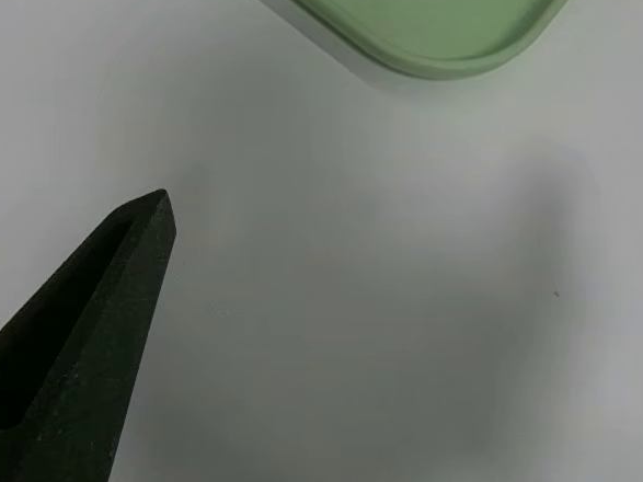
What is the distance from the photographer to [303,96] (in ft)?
0.64

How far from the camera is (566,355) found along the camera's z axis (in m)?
0.18

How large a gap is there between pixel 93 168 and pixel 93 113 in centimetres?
1.5

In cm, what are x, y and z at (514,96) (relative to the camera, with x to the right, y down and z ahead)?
(5.6, -4.1, 20.1)

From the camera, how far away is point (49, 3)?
0.20 meters

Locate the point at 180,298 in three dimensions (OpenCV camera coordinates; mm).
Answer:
(-35, 14, 182)

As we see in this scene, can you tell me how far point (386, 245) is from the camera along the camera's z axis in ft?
0.62

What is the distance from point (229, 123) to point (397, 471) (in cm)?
10.0

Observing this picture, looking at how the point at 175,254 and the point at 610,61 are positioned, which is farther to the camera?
the point at 610,61

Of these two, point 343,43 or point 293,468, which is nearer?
point 293,468

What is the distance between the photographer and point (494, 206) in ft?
0.63

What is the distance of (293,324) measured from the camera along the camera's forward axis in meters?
0.18

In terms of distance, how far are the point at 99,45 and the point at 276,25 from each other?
0.05 metres

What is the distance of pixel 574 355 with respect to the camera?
185 mm

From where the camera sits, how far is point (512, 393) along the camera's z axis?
0.597 ft

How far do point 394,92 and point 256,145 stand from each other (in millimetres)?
41

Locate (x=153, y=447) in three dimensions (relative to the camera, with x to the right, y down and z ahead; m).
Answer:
(-0.040, 0.050, 0.174)

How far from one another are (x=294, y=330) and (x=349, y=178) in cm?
4.3

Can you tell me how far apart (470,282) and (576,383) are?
39 millimetres

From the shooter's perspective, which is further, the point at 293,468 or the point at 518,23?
the point at 518,23

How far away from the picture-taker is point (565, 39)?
0.675 ft
